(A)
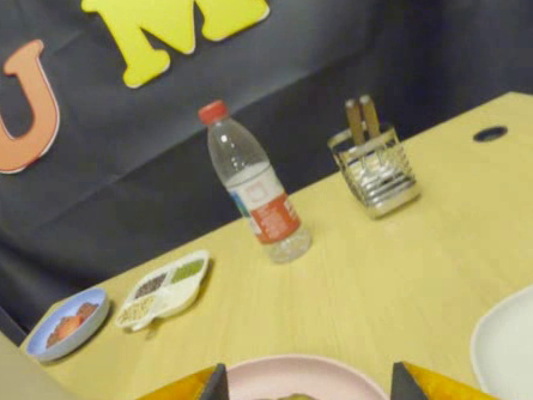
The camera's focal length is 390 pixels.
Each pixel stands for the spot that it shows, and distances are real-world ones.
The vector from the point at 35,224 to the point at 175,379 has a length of 73.0cm.
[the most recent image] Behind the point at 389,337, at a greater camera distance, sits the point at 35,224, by 58.8cm.
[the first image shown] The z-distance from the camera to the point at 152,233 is 88.5cm.
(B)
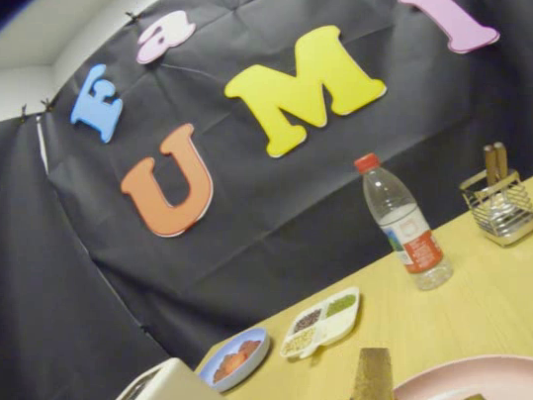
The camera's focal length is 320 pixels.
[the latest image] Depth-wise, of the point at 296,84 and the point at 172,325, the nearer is the point at 296,84.
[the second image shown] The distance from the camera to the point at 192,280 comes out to 94.9cm.
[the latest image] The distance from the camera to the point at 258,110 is 87.1cm.
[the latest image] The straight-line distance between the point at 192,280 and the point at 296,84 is 70.9cm.
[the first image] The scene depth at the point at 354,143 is 43.4cm.
